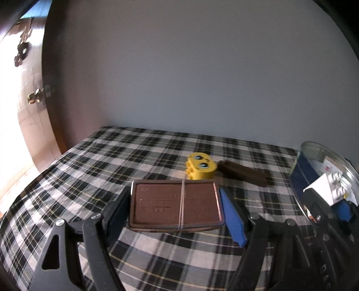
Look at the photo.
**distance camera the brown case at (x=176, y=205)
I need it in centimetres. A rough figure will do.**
It's roughly 10 cm from the lens.

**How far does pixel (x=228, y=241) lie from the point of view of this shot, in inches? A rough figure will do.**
About 5 in.

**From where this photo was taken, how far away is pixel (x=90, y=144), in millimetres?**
358 mm.

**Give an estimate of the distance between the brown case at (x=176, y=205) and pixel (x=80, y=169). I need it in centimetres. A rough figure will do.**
Around 26 cm.

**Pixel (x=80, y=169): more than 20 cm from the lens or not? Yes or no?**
yes

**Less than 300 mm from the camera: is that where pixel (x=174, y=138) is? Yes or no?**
no

